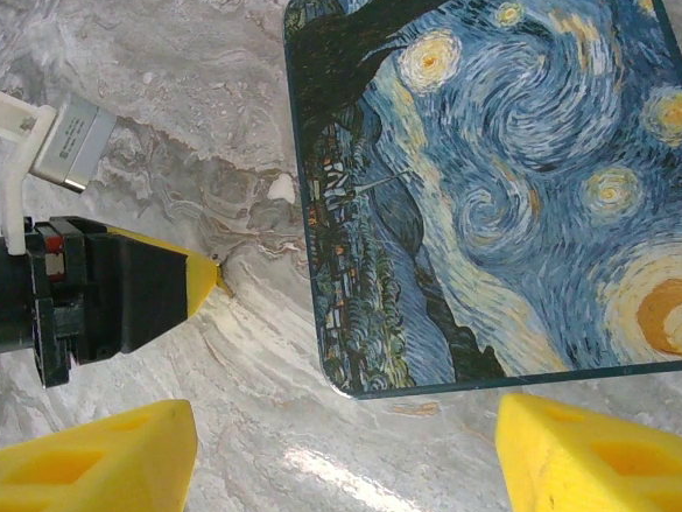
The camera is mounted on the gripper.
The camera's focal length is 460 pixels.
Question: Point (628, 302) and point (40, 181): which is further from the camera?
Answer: point (40, 181)

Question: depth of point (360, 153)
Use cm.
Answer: 17.0

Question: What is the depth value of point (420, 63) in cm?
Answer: 16.3

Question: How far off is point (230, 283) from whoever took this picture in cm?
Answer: 29.1

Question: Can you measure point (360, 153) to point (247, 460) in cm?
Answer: 19.4

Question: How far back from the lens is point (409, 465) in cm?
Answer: 22.0

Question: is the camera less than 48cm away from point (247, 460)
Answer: Yes.

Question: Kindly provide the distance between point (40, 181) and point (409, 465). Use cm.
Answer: 41.3

